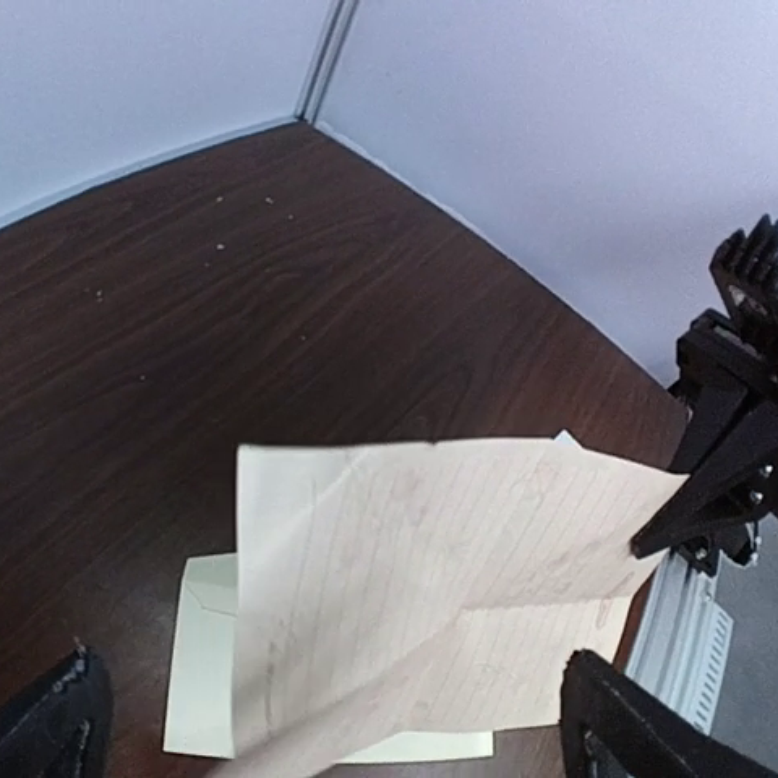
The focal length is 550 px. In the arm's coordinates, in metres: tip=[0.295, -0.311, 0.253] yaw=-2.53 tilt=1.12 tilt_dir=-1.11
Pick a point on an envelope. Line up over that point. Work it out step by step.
Envelope: pixel (198, 728)
Where the gripper would land: (218, 740)
Error right in the image ≈ -0.013 m
Error up in the image ≈ 0.006 m
Image right, in the arm's axes = (cos(yaw), sin(yaw)) = (cos(-2.53), sin(-2.53)) = (-0.819, -0.574)
Image up, in the arm's axes = (-sin(yaw), cos(yaw)) = (0.574, -0.819)
Move = error right · image right + error up · image up = -0.013 · (-0.819, -0.574) + 0.006 · (0.574, -0.819) = (0.014, 0.003) m
New position = tip + move = (0.295, -0.311) + (0.014, 0.003) = (0.309, -0.308) m
Distance to move = √(0.014² + 0.003²) = 0.014 m
Lined up already (within 0.02 m)? 0.014 < 0.02, so yes
